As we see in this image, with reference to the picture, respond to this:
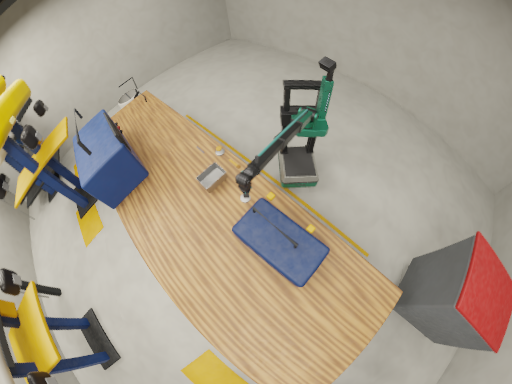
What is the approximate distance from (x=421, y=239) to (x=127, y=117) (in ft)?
15.16

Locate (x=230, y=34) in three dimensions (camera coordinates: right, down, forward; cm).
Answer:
(-87.1, -537.9, 512.5)

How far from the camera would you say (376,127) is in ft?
9.76

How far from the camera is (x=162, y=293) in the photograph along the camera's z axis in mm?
2023

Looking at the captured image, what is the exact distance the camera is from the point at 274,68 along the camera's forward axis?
13.121 ft

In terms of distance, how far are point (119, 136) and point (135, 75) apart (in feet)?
14.27

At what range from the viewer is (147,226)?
5.002ft

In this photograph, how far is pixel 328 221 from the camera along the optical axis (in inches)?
90.32

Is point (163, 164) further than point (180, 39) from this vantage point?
No

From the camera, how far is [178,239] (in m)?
1.46

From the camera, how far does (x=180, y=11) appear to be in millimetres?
3438

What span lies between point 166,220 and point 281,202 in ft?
3.21

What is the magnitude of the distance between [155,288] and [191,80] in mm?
4430

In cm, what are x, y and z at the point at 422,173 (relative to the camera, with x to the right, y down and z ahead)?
(285.7, -31.7, 249.1)

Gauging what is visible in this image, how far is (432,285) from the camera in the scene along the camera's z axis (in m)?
1.11

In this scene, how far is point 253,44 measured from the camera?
15.934 ft

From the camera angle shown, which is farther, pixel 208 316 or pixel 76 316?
pixel 76 316

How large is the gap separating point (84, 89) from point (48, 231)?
348.1cm

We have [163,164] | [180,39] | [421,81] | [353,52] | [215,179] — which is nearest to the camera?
[215,179]

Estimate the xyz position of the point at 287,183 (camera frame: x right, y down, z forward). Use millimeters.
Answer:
(388, -105, 2388)

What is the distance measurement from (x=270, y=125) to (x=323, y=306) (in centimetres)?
272.5

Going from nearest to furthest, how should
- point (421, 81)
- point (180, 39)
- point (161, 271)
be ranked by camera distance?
point (161, 271) → point (421, 81) → point (180, 39)

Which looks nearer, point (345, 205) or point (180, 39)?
point (345, 205)
